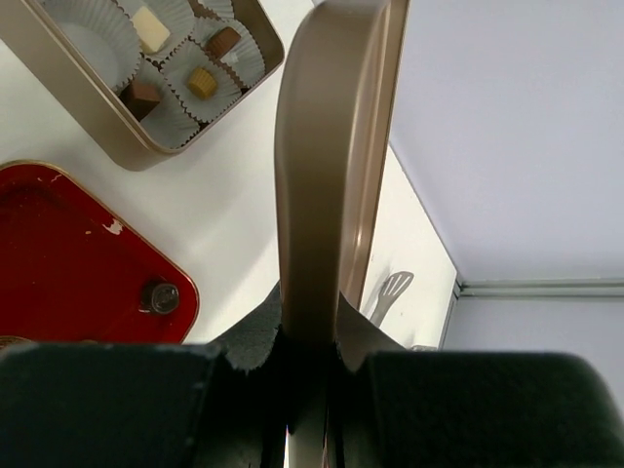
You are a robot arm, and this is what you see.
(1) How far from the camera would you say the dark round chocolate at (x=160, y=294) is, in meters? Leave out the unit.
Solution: 0.295
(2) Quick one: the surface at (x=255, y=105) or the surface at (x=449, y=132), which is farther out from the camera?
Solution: surface at (x=449, y=132)
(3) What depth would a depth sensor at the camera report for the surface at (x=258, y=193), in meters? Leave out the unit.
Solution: 0.399
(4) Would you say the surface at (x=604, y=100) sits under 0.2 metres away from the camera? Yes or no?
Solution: no
